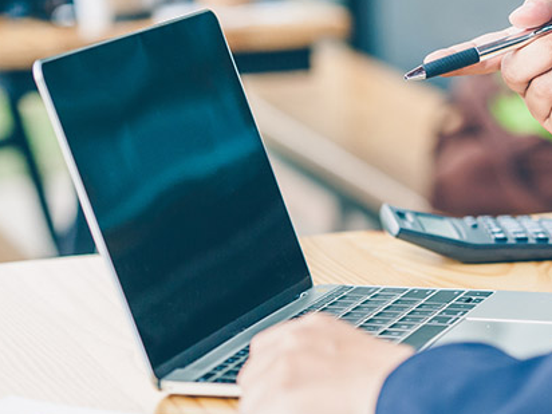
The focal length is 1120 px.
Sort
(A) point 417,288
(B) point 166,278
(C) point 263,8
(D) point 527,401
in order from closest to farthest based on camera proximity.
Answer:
(D) point 527,401 → (B) point 166,278 → (A) point 417,288 → (C) point 263,8

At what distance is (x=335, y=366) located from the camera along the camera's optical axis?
65 cm

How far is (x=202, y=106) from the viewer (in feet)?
2.76

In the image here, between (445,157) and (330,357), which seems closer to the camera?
(330,357)

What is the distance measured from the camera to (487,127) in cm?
240

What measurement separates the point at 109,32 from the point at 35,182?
2.32 feet

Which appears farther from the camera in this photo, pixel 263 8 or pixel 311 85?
pixel 311 85

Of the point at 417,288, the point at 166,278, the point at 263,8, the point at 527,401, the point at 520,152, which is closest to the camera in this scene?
the point at 527,401

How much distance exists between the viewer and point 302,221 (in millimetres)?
3638

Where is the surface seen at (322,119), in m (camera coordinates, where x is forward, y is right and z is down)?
(4.08, 0.17, -0.32)

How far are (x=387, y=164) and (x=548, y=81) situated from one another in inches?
92.4

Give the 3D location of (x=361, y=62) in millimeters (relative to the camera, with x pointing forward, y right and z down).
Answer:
(4404, 334, -567)

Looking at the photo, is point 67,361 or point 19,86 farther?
point 19,86

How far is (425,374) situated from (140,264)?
0.22 m

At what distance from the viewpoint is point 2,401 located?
0.73 meters

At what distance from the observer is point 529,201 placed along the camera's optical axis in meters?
2.28

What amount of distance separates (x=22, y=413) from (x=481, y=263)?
0.45 meters

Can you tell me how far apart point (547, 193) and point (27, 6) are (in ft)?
4.39

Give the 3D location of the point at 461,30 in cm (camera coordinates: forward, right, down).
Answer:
(371, 61, -59)

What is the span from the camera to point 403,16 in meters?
4.23

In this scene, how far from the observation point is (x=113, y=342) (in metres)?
0.84

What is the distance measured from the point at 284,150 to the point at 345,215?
844 mm

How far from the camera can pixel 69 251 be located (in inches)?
106
